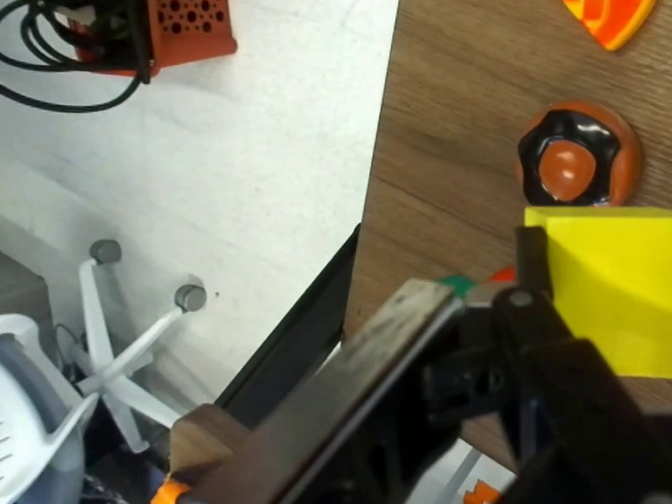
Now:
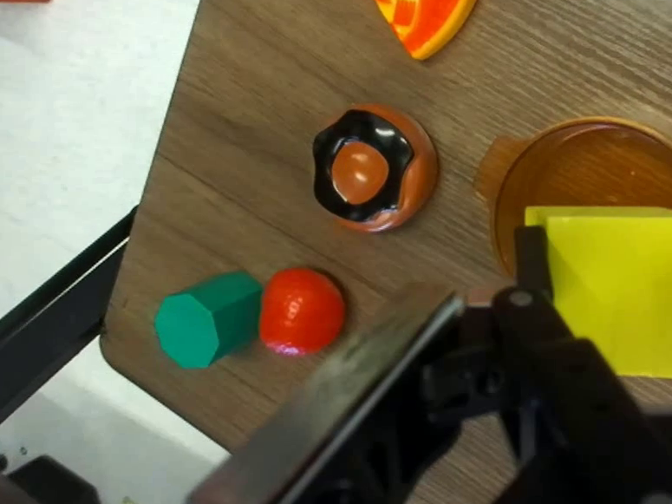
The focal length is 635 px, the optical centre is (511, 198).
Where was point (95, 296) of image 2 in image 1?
[335, 306]
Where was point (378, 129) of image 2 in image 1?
[580, 125]
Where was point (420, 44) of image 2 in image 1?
[613, 35]
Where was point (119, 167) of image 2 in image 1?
[308, 190]
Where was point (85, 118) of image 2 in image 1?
[276, 150]
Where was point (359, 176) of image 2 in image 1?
[566, 173]
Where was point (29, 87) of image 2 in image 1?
[229, 129]
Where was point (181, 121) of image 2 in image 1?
[390, 143]
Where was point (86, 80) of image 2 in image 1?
[272, 116]
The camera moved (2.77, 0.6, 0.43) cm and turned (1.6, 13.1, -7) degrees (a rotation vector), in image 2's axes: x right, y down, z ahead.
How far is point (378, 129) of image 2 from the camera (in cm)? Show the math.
In image 1: (580, 125)
Lens distortion: small
Corrected for the turn = (580, 125) rotated by (-1.6, -13.1, 7) degrees = (442, 143)
Disparity in x = 442 − 378 = 64 px
Pixels from centre = 442 − 511 = -69 px
Depth = (focal length × move right − pixels from centre × move ahead) / disparity = (635 × 2.77 − (-69) × 0.43) / 64 = (1758.95 − (-29.67)) / 64 = 1788.62 / 64 = 27.9 cm
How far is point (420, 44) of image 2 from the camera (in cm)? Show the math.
In image 1: (613, 35)
Lens distortion: small
Corrected for the turn = (613, 35) rotated by (-1.6, -13.1, 7) degrees = (485, 60)
Disparity in x = 485 − 420 = 65 px
Pixels from centre = 485 − 511 = -26 px
Depth = (focal length × move right − pixels from centre × move ahead) / disparity = (635 × 2.77 − (-26) × 0.43) / 65 = (1758.95 − (-11.18)) / 65 = 1770.13 / 65 = 27.2 cm
